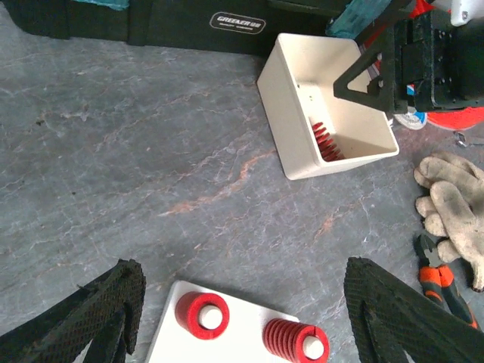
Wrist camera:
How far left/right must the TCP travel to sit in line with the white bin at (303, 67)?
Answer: right by 6.8 cm
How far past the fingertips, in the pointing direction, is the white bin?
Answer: 32.8 cm
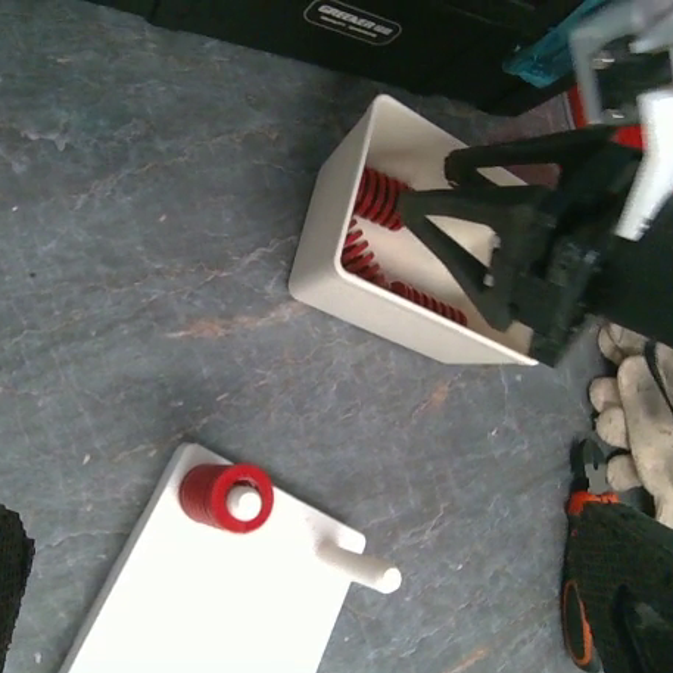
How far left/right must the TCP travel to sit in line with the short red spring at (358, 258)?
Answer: right by 3.0 cm
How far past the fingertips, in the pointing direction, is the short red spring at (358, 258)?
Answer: 26.7 cm
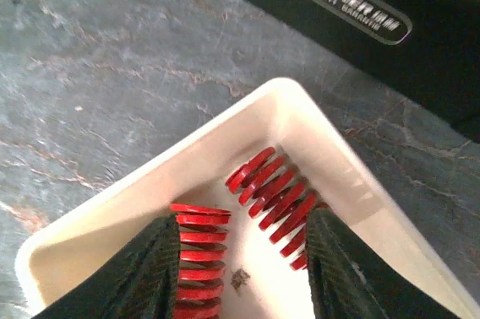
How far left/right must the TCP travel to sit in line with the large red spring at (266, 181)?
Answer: right by 1.4 cm
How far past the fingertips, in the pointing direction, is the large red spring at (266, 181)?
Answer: 5.1 cm
